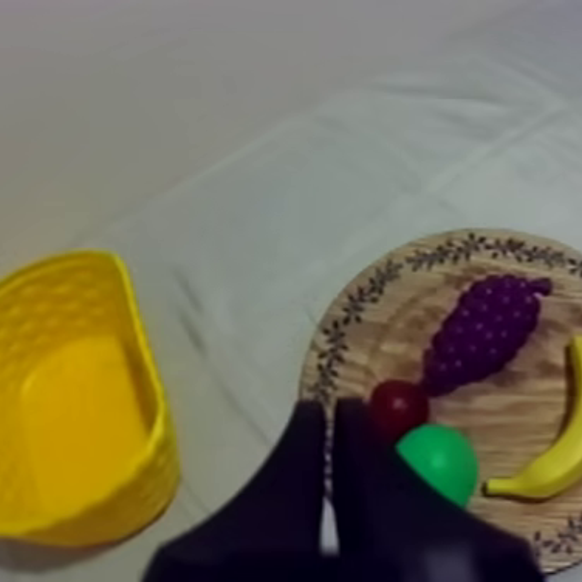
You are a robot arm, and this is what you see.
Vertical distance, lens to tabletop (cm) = 46
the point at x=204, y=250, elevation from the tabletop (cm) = 0
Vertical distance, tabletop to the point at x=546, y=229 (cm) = 0
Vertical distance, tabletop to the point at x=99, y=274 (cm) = 9
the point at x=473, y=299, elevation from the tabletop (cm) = 5
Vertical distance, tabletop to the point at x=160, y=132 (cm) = 8
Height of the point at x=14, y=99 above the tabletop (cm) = 20
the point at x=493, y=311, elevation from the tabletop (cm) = 5
